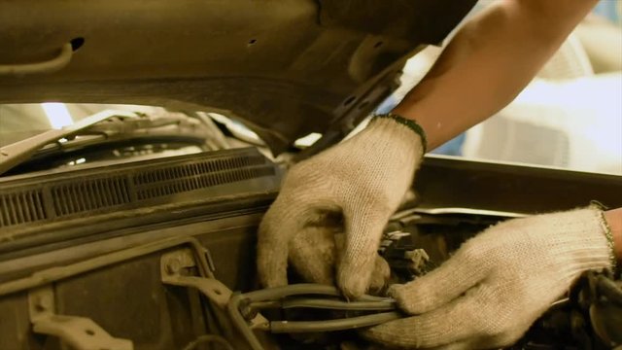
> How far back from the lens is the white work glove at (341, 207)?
around 91.1 cm
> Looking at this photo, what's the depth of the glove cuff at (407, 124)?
around 98.5 cm
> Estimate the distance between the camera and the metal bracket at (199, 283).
around 84.3 cm
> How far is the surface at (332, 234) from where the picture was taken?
around 93.4 cm
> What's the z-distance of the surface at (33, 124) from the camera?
around 107.3 cm
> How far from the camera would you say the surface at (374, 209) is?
around 90.8 cm
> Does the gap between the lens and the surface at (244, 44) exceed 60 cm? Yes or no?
yes
